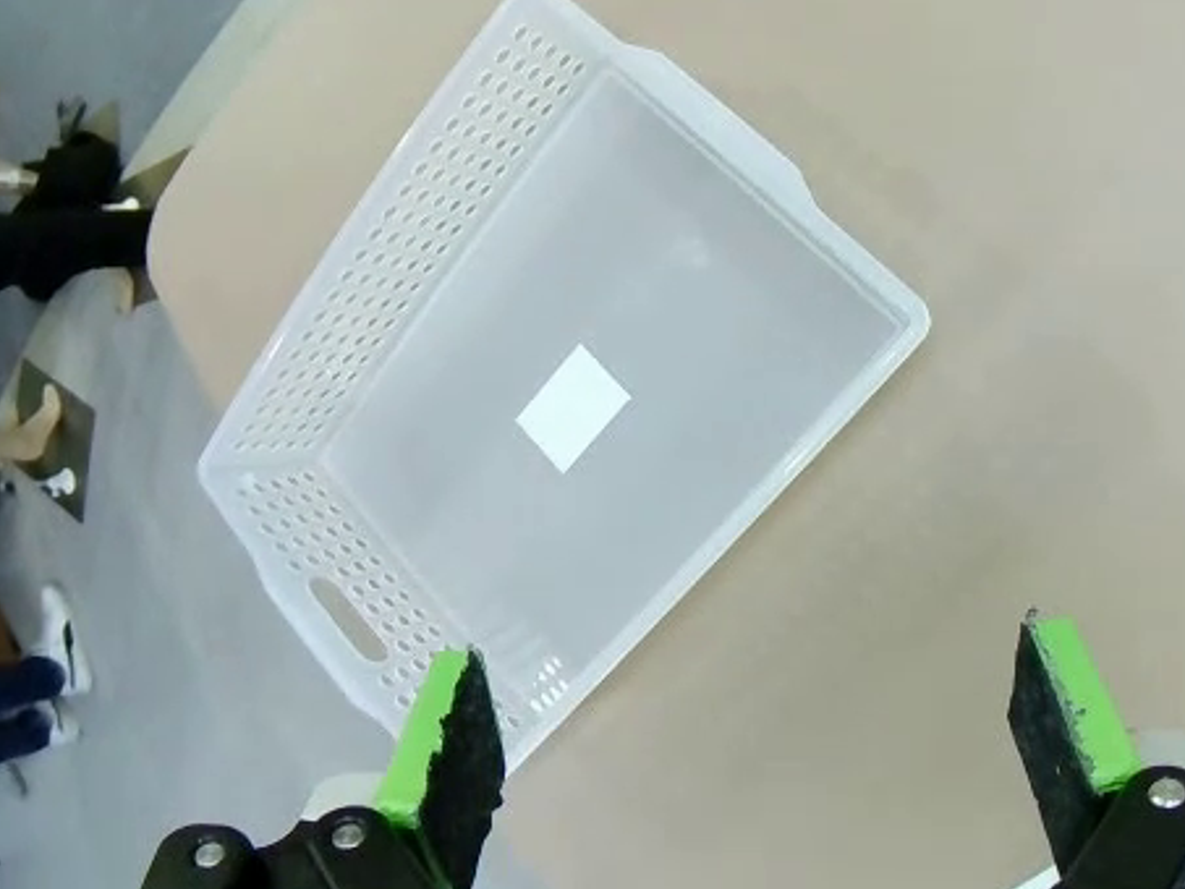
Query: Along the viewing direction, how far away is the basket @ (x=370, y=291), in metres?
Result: About 0.414m from the camera.
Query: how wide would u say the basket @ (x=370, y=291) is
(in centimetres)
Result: Approximately 21.3cm.
